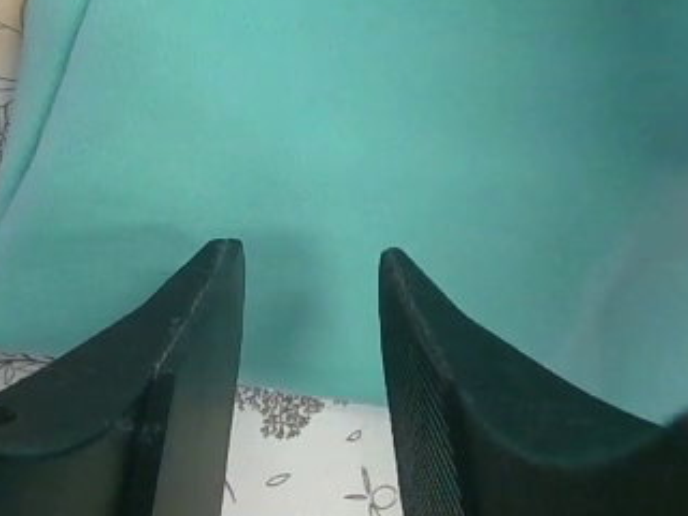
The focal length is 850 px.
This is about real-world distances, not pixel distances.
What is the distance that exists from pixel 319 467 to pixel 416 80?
3.82 inches

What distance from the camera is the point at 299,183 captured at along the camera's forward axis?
0.610ft

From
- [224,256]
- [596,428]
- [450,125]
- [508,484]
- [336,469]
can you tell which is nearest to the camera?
[508,484]

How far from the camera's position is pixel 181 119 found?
0.172m

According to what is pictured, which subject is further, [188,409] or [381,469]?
[381,469]

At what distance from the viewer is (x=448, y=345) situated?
98mm

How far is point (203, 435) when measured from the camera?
0.102 metres

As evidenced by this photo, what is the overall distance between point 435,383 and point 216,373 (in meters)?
0.036

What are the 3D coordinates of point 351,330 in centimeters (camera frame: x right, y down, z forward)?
(0.2, 1.6, 19.9)

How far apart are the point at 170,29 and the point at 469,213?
0.082 m

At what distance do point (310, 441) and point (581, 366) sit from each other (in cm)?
7.1

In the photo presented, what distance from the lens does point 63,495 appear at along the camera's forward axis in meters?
0.048

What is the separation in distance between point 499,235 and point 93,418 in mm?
144

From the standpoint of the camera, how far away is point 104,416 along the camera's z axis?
76 mm

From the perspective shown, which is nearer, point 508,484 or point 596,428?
point 508,484

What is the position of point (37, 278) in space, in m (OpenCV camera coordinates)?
(-0.061, 0.004, 0.168)

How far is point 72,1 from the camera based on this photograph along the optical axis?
15.9 centimetres

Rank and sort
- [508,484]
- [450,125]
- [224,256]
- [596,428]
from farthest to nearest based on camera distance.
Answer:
[450,125] → [224,256] → [596,428] → [508,484]

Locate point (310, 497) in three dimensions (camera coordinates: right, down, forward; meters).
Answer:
(-0.008, 0.058, 0.214)

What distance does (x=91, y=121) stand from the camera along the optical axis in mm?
164

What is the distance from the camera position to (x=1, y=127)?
6.67 inches

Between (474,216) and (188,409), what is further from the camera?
(474,216)
